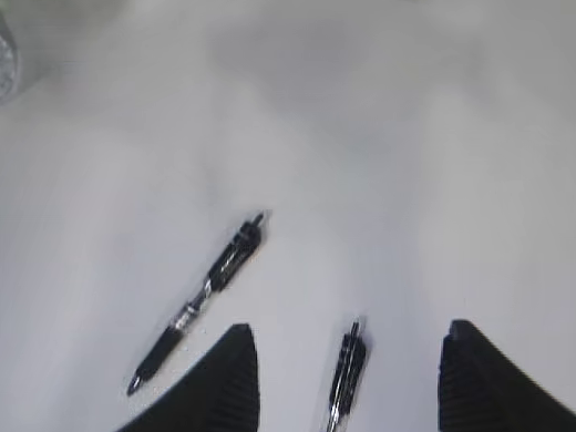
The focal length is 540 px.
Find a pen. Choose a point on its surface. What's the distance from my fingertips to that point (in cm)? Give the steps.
Where the fingertips would meet: pixel (344, 337), depth ≈ 12.1 cm
Pen: pixel (245, 242), depth ≈ 34.3 cm
Ahead = object depth − fingertip depth = 34.3 − 12.1 = 22.2 cm
Right of the fingertips ≈ -6.5 cm
Down from the fingertips ≈ -1.4 cm
Straight-line distance = √(ahead² + right² + down²) = √(22.2² + (-6.5)² + (-1.4)²) = 23.2 cm
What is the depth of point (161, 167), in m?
0.358
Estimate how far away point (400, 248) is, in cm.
33.7
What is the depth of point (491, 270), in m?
0.329
